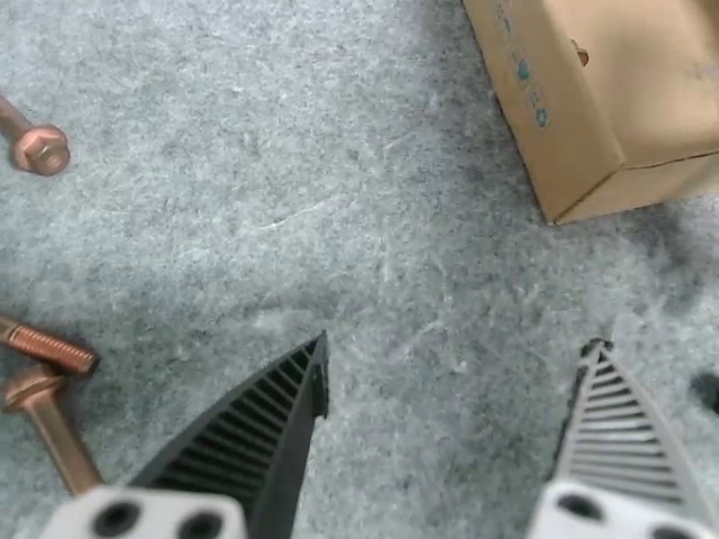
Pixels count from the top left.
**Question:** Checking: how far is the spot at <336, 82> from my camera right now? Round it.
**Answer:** It's roughly 23 cm from the lens.

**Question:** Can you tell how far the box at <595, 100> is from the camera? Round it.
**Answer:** The depth is 18 cm.

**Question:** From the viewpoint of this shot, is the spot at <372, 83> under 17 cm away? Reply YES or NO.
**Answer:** NO

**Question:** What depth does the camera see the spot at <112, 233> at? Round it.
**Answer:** It's about 20 cm away.

